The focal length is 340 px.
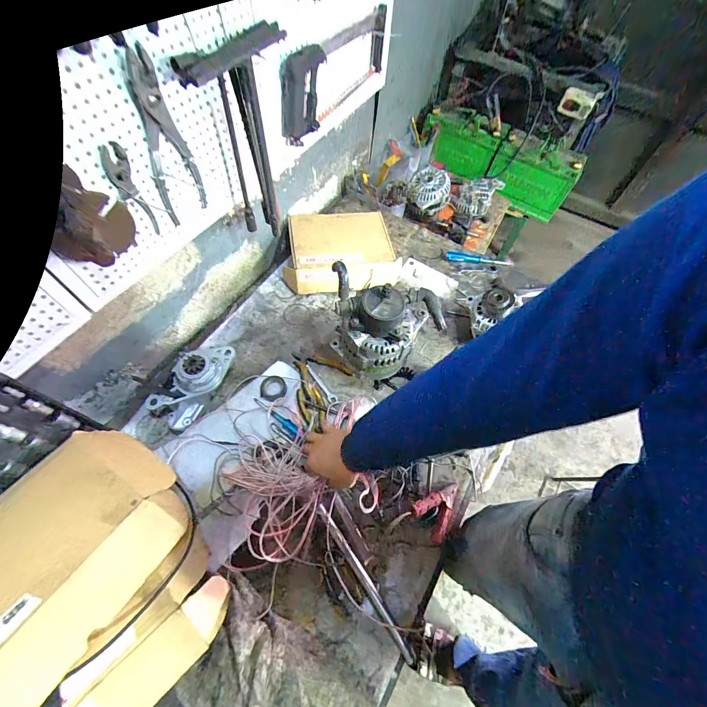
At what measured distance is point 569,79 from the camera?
116.1 cm

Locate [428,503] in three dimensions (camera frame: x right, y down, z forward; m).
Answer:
(0.141, 0.283, 0.640)

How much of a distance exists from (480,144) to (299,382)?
115.1 cm

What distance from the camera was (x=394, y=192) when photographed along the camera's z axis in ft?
3.596

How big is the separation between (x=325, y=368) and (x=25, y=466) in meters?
0.541

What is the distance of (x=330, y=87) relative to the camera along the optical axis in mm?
983

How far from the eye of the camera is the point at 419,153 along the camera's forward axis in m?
1.283

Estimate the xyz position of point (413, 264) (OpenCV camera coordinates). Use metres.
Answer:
(0.176, -0.258, 0.988)

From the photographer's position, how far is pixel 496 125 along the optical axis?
4.080ft

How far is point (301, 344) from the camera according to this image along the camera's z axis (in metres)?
0.851

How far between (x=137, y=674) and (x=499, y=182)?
1.608 m

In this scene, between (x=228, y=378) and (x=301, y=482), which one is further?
(x=228, y=378)

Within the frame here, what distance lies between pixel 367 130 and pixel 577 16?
0.912 m

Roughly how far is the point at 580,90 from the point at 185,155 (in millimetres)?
1354

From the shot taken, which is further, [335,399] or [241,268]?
[241,268]

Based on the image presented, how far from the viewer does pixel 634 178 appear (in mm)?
1721

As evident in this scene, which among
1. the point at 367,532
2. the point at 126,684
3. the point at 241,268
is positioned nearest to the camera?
the point at 126,684

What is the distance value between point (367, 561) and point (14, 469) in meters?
0.584

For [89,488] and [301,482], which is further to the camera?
[301,482]

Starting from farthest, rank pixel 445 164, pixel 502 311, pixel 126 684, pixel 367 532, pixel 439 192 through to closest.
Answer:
pixel 445 164 → pixel 439 192 → pixel 502 311 → pixel 367 532 → pixel 126 684

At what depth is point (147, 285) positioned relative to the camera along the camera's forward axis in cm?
65.6

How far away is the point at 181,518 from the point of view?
18.51 inches

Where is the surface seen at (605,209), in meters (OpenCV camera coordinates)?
(1.368, -0.781, 1.840)
